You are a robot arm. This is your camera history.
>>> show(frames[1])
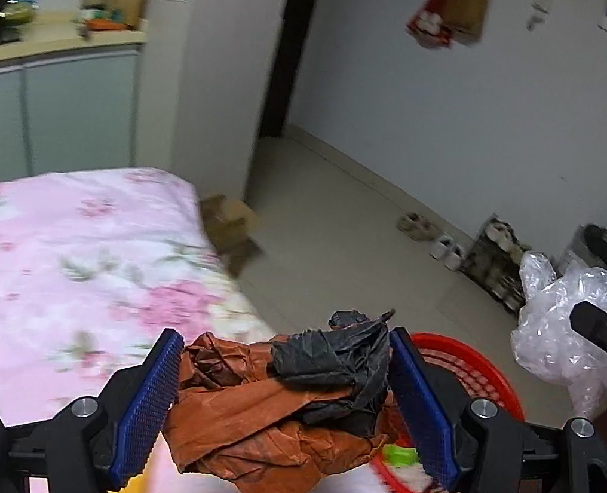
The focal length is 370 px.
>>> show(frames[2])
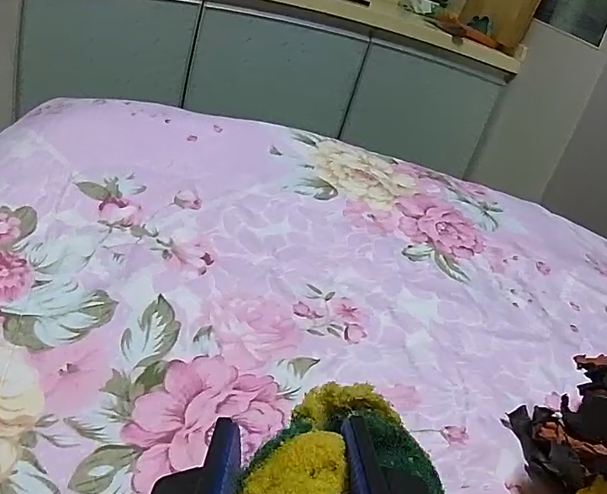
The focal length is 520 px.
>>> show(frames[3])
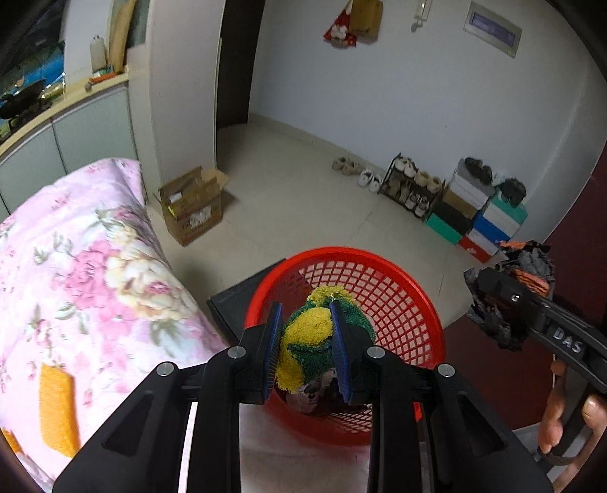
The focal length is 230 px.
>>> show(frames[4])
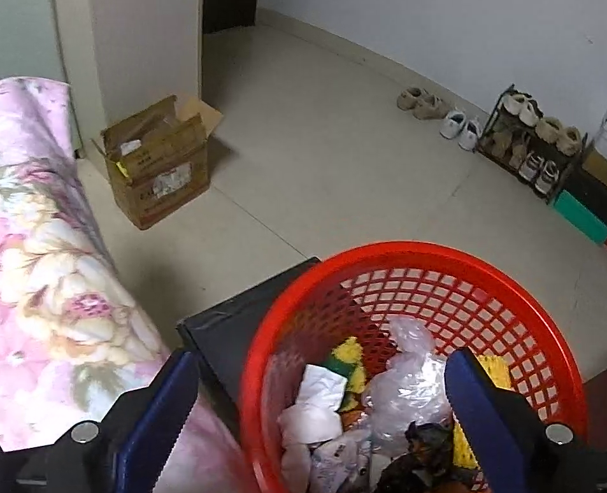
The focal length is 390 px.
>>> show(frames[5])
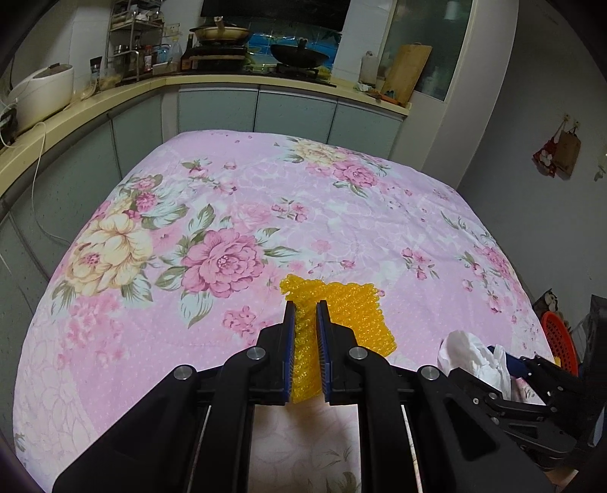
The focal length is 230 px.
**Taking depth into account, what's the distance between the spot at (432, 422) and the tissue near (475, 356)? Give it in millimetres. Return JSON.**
{"result_mm": 142}

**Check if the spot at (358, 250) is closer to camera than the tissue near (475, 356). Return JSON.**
{"result": false}

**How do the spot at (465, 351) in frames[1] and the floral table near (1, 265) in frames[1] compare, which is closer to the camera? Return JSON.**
{"result": "floral table near (1, 265) in frames[1]"}

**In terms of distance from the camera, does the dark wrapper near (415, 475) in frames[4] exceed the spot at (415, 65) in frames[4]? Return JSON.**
{"result": false}

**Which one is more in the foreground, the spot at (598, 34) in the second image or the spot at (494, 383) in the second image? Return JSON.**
{"result": "spot at (494, 383) in the second image"}

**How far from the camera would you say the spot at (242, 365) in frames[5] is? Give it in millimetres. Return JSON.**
{"result_mm": 67}

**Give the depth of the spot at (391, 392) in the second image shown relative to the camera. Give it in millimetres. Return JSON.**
{"result_mm": 250}

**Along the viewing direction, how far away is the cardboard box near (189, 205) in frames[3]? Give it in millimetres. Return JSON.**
{"result_mm": 910}

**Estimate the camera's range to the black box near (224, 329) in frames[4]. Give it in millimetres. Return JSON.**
{"result_mm": 383}

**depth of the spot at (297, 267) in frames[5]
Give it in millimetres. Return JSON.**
{"result_mm": 213}

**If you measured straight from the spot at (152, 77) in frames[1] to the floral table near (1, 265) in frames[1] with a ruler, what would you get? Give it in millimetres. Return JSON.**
{"result_mm": 886}

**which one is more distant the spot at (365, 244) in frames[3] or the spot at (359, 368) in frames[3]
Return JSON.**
{"result": "spot at (365, 244) in frames[3]"}

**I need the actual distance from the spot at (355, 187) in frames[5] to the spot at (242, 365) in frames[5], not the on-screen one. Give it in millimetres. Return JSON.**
{"result_mm": 324}

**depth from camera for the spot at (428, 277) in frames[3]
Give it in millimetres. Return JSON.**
{"result_mm": 1189}

